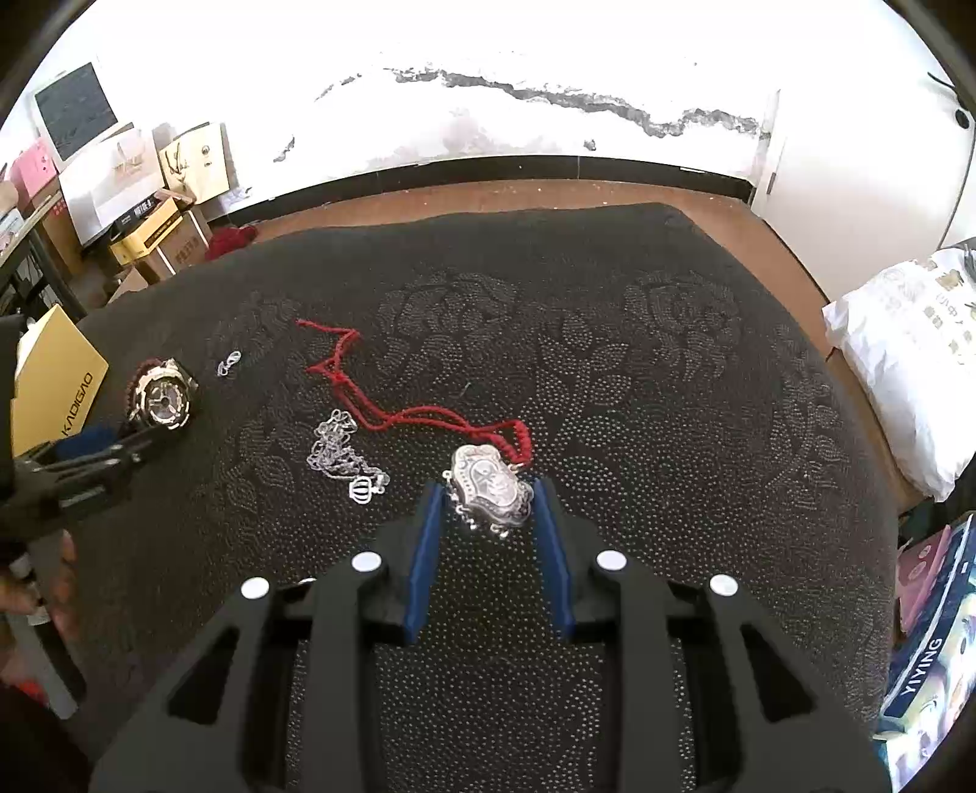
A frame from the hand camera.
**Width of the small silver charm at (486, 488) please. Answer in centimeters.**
about 3.1 cm

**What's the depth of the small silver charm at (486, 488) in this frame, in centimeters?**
about 11.4 cm

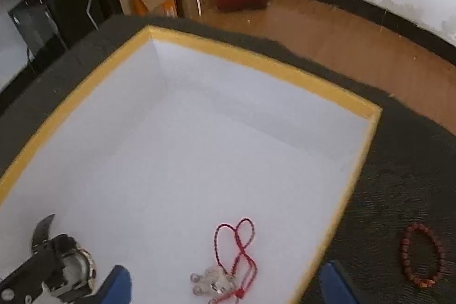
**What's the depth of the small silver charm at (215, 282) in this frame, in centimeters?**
about 25.1 cm

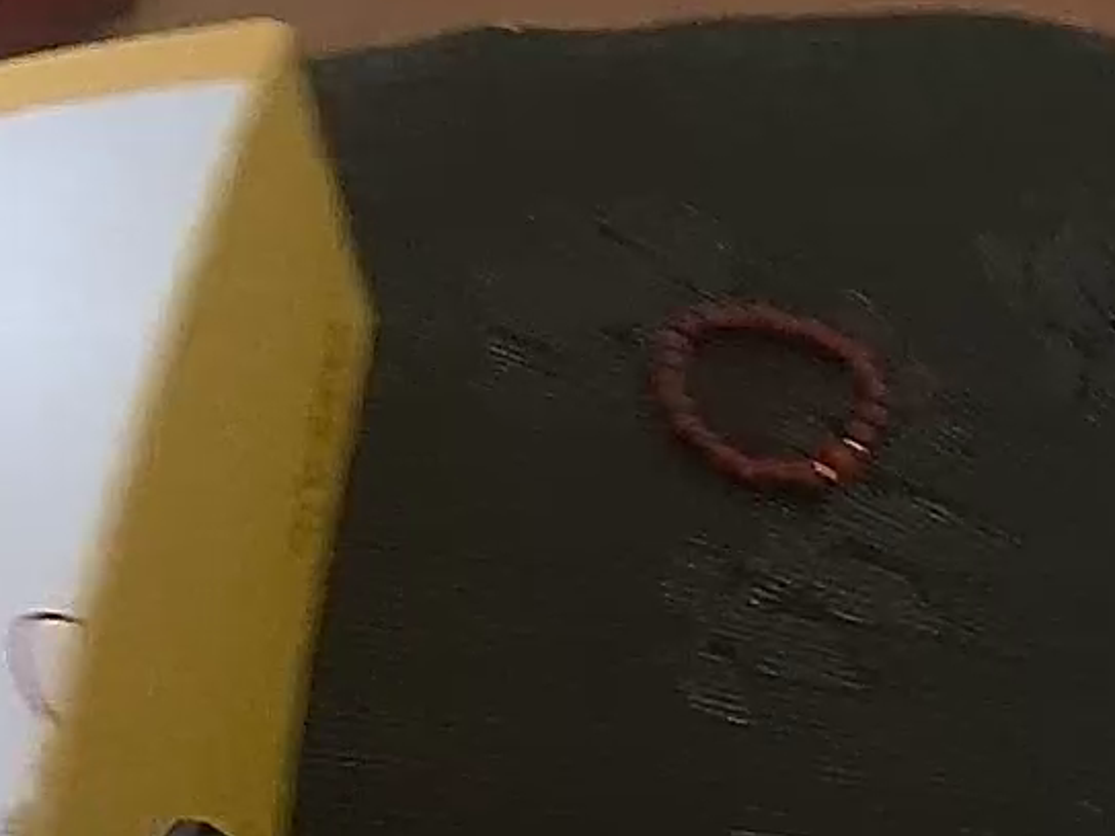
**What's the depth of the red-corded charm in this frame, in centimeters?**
about 33.6 cm

